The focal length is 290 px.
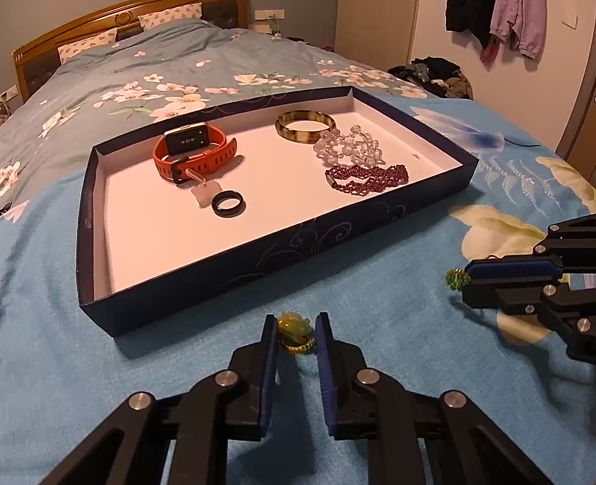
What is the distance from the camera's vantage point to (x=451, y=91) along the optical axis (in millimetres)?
1280

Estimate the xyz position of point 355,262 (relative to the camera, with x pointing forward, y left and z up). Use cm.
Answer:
(16.6, -3.4, -1.2)

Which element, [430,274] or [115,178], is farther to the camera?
[115,178]

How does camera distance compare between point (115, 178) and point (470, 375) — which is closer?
point (470, 375)

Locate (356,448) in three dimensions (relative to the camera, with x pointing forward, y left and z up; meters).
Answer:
(0.097, -0.025, -0.087)

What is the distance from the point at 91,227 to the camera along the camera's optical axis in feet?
0.495

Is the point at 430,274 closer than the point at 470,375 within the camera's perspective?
No

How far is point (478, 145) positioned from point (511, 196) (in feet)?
0.340

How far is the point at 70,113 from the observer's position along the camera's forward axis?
1.592 ft

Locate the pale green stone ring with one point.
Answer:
(295, 329)

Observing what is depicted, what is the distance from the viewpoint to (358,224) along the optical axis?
0.168m

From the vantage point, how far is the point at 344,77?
74.0cm

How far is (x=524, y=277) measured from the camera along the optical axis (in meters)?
0.111

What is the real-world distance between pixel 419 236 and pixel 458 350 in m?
0.082

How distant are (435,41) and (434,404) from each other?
6.701ft

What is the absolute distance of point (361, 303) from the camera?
0.147 meters

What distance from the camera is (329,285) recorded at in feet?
0.507

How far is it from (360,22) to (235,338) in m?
2.551
